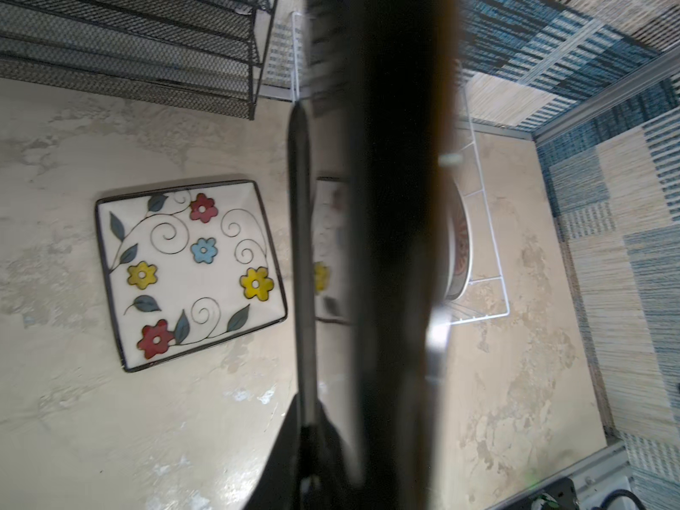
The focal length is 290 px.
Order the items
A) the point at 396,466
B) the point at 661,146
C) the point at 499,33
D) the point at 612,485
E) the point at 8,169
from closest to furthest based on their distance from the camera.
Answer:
the point at 396,466, the point at 8,169, the point at 499,33, the point at 661,146, the point at 612,485

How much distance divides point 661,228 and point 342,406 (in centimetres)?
85.9

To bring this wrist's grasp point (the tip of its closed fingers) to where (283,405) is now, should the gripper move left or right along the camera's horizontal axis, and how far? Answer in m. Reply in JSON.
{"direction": "left", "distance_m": 0.080}

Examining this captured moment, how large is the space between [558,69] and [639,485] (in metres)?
0.87

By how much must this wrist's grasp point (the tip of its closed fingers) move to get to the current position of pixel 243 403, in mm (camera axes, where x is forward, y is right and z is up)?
(304, -132, -145)

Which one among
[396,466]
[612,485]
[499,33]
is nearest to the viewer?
[396,466]

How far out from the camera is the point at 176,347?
36.7 cm

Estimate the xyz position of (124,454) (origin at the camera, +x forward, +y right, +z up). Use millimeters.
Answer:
(341, -258, -223)

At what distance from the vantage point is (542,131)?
788mm

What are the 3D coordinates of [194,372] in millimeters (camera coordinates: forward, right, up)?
(382, -196, -146)

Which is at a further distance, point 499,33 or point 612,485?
point 612,485

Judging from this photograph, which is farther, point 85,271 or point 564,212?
point 564,212

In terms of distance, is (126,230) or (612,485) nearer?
(126,230)

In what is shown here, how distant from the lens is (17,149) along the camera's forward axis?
13.82 inches

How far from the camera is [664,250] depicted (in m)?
0.61

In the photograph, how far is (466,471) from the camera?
516 mm

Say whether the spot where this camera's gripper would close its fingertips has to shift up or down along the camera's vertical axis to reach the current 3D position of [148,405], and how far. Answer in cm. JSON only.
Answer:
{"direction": "down", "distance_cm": 12.8}

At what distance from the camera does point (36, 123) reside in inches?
14.30

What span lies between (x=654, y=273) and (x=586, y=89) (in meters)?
0.41

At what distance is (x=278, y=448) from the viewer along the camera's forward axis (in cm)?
6.7

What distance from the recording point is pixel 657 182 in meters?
0.61

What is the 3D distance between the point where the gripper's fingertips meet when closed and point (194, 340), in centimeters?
34.2

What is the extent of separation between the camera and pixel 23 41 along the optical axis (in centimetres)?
32.9

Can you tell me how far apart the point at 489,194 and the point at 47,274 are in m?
0.80

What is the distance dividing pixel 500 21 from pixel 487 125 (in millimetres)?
294

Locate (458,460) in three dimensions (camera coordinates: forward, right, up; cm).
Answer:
(51.4, 20.7, -33.7)
